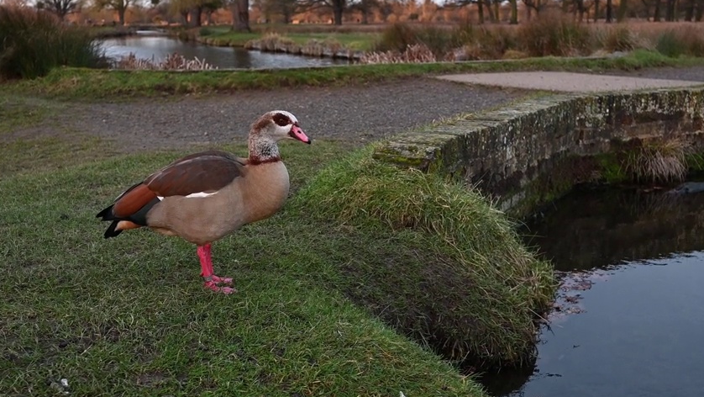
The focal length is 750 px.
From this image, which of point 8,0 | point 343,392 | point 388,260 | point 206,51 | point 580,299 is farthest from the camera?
point 206,51

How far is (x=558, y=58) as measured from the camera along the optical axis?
1615 cm

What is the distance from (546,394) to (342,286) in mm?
1351

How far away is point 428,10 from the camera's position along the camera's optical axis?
2295 inches

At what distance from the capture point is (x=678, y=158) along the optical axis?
9969 millimetres

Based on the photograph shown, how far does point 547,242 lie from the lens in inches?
293

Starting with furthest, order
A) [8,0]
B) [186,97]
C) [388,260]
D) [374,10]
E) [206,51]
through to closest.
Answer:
[374,10], [206,51], [8,0], [186,97], [388,260]

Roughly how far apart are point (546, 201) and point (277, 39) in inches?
911

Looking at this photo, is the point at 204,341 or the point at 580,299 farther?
the point at 580,299

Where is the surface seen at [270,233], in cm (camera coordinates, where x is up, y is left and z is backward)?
(-23, 54, -502)

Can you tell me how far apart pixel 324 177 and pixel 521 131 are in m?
2.75

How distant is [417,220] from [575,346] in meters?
1.36

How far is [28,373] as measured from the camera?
9.91 ft

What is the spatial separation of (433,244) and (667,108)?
6.26 m

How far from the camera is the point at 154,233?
4.96 meters

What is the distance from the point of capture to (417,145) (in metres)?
5.94

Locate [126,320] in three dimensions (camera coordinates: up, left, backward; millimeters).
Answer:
(-565, 1041, -3501)

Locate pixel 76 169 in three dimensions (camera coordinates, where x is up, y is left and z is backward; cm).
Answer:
(27, 254, -698)

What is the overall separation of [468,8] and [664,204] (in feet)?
150

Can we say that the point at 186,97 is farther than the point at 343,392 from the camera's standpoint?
Yes

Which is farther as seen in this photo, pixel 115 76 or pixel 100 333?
pixel 115 76

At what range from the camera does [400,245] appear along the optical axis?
498cm

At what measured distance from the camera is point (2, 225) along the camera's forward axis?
505cm
